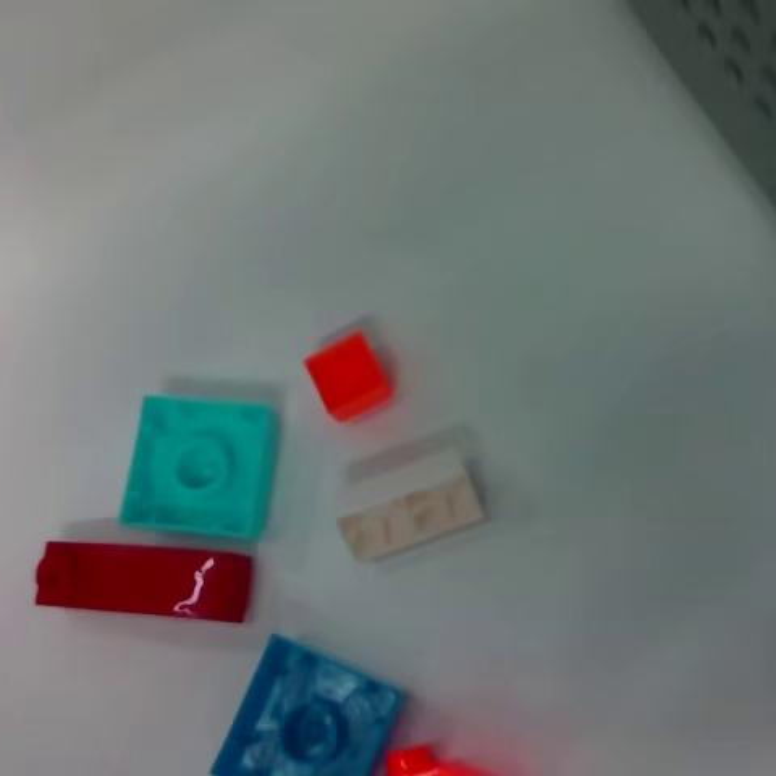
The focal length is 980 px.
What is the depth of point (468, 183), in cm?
24.9
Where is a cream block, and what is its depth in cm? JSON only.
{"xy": [411, 506], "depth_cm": 22.7}
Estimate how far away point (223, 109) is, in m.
0.265
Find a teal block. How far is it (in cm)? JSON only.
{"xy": [201, 466], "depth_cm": 22.9}
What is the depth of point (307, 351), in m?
0.243
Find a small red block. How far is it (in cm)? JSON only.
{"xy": [351, 372], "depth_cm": 22.9}
